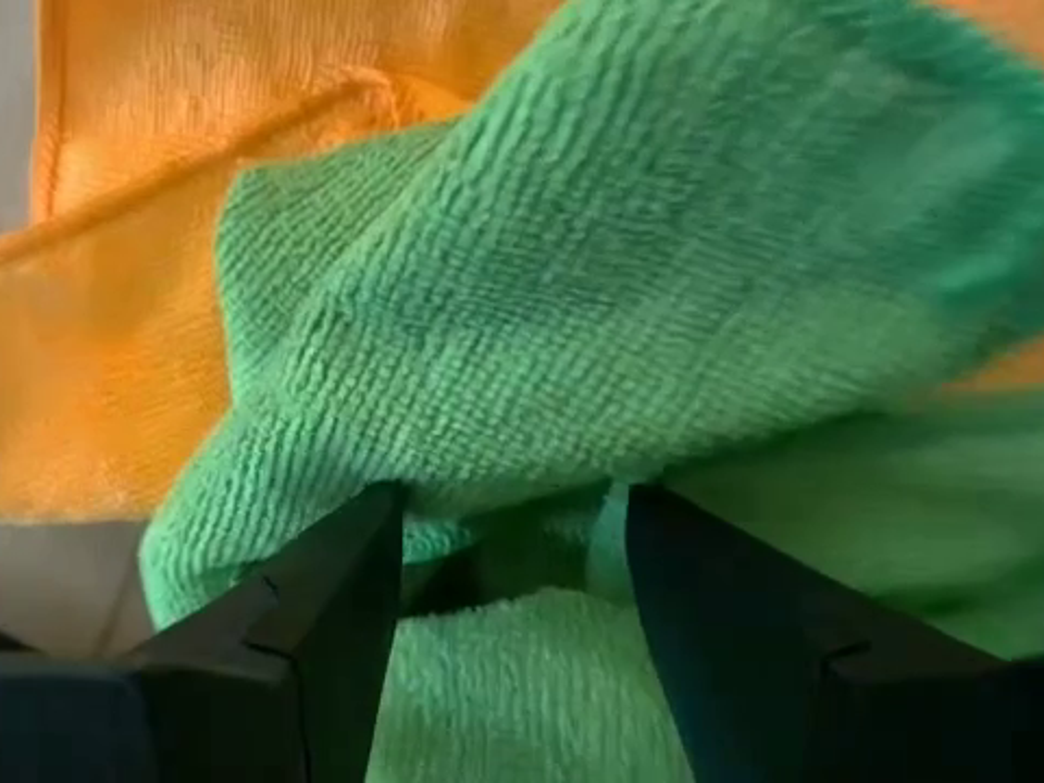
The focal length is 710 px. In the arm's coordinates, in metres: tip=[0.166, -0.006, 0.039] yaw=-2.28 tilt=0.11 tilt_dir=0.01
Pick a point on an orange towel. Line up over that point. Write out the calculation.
Orange towel: pixel (35, 351)
Spot straight below the gripper: (524, 516)
Gap right in the image ≈ -0.104 m
Gap up in the image ≈ 0.019 m
Image right, in the arm's axes = (cos(yaw), sin(yaw)) = (cos(-2.28), sin(-2.28)) = (-0.651, -0.759)
Image up, in the arm's axes = (-sin(yaw), cos(yaw)) = (0.759, -0.651)
Move = gap right × image right + gap up × image up = -0.104 × (-0.651, -0.759) + 0.019 × (0.759, -0.651) = (0.082, 0.067) m
Target = tip + move = (0.166, -0.006) + (0.082, 0.067) = (0.248, 0.061) m
Distance to move = √(0.082² + 0.067²) = 0.106 m
Lined up before moving (within 0.02 m)? 0.106 ≥ 0.02, so no
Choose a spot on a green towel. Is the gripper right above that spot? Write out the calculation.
Green towel: pixel (755, 209)
Spot straight below the gripper: (524, 516)
Gap right in the image ≈ 0.028 m
Gap up in the image ≈ 0.047 m
Image right, in the arm's axes = (cos(yaw), sin(yaw)) = (cos(-2.28), sin(-2.28)) = (-0.651, -0.759)
Image up, in the arm's axes = (-sin(yaw), cos(yaw)) = (0.759, -0.651)
Move = gap right × image right + gap up × image up = 0.028 × (-0.651, -0.759) + 0.047 × (0.759, -0.651) = (0.017, -0.052) m
Target = tip + move = (0.166, -0.006) + (0.017, -0.052) = (0.183, -0.058) m
Distance to move = √(0.017² + (-0.052)²) = 0.055 m
Lined up (within 0.02 m)? 0.055 ≥ 0.02, so no
